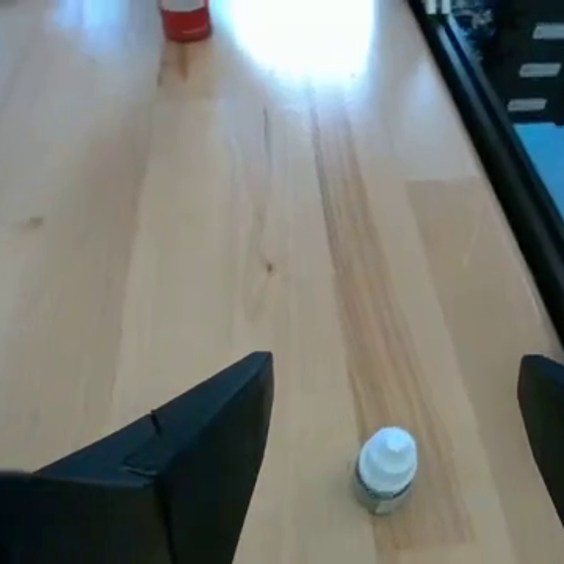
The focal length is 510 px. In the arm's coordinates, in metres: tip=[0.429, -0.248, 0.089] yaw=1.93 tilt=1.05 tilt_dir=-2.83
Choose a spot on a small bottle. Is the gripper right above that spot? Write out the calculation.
Small bottle: at (386, 459)
Spot straight below the gripper: (368, 468)
Offset right in the picture ≈ 0.004 m
Offset up in the picture ≈ 0.000 m
Picture right, in the arm's axes = (cos(yaw), sin(yaw)) = (cos(1.93), sin(1.93)) = (-0.352, 0.936)
Picture up, in the arm's axes = (-sin(yaw), cos(yaw)) = (-0.936, -0.352)
Move = offset right * picture right + offset up * picture up = 0.004 * (-0.352, 0.936) + 0.000 * (-0.936, -0.352) = (-0.001, 0.004) m
Goal = tip + move = (0.429, -0.248) + (-0.001, 0.004) = (0.428, -0.244) m
Distance to move = sqrt((-0.001)^2 + 0.004^2) = 0.004 m
Lined up (within 0.02 m)? 0.004 < 0.02, so yes
